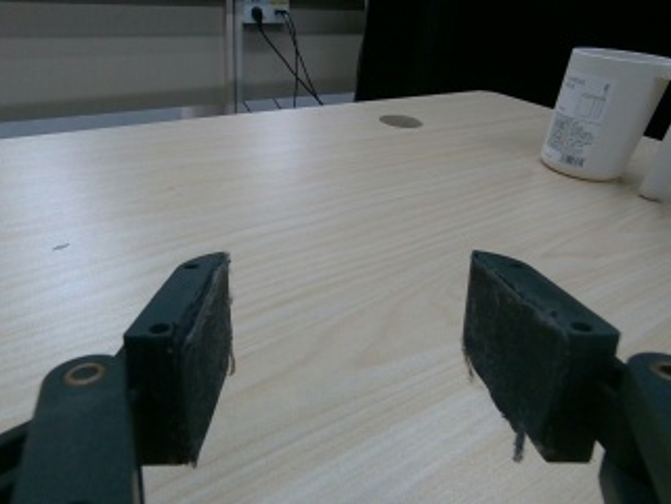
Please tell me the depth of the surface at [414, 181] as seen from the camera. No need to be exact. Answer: 37 cm
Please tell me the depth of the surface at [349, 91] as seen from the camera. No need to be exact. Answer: 186 cm
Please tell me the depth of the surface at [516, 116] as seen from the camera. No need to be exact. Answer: 59 cm
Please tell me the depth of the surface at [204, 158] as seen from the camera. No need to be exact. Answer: 36 cm
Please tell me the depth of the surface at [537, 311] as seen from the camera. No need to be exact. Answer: 8 cm
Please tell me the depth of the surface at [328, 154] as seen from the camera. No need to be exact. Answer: 40 cm
